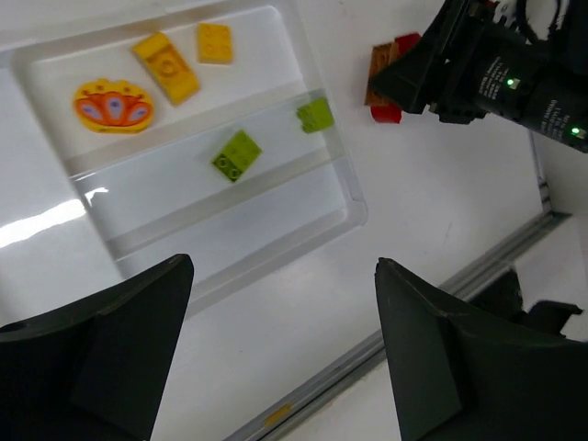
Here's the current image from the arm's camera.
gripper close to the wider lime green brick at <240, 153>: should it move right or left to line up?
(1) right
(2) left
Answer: (2) left
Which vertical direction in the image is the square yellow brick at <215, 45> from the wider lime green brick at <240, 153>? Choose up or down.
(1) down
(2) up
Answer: (2) up
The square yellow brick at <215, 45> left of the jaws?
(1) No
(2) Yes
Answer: (2) Yes
